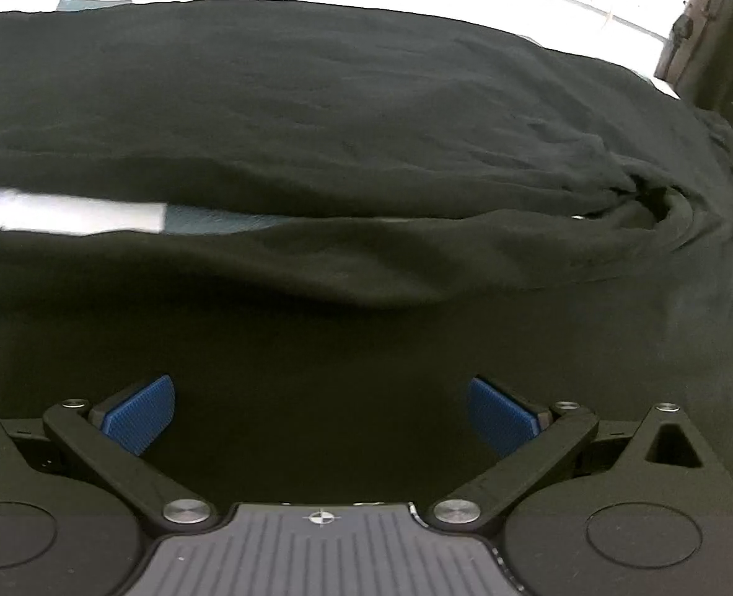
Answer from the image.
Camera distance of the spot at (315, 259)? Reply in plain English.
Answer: 19.3 cm or so.
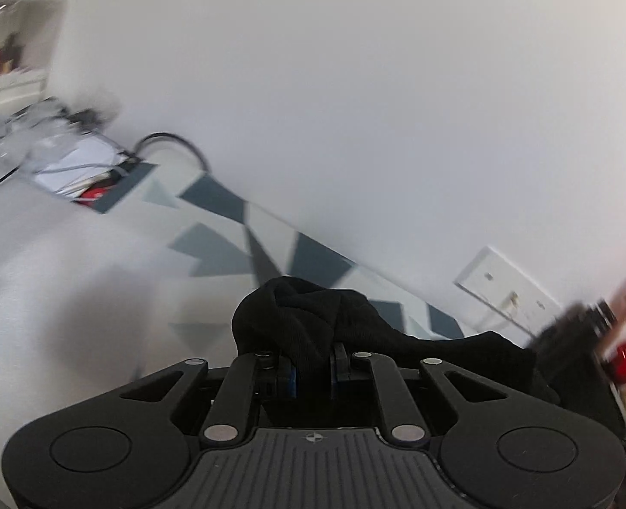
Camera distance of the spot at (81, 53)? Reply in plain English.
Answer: 36.9 cm or so.
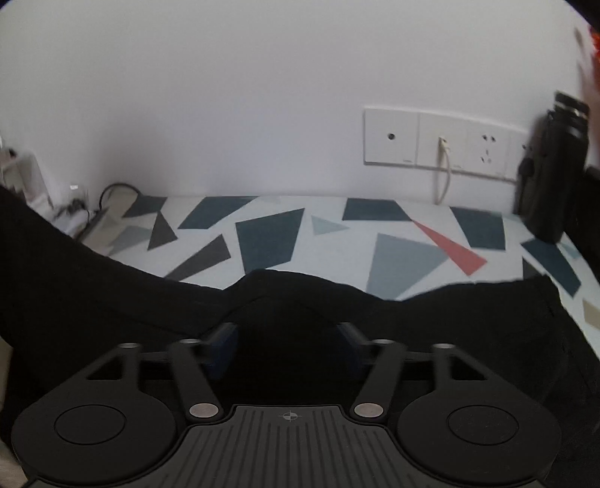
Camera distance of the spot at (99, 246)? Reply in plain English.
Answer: 47.6 cm or so.
